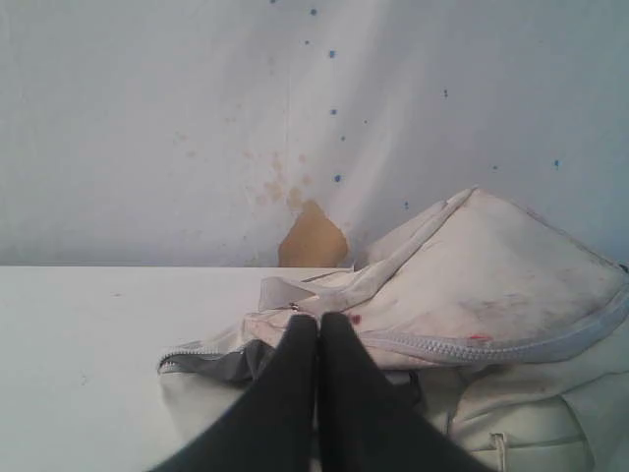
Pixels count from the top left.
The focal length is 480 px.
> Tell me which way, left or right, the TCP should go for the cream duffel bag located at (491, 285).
right
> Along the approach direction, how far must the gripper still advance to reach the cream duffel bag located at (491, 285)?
22.8 cm
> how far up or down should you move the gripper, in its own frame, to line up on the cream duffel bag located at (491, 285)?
11.0 cm down
